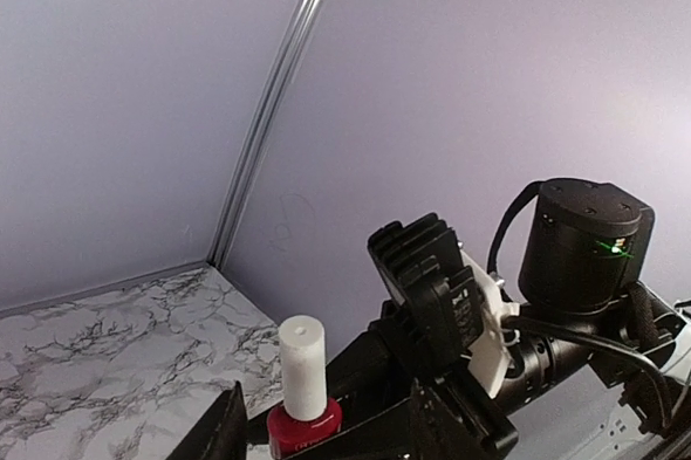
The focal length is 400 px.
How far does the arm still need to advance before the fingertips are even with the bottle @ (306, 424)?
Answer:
2.7 cm
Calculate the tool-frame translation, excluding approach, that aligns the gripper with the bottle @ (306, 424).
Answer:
left 0.8 cm and down 5.0 cm
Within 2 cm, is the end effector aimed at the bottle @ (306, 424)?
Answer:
nope
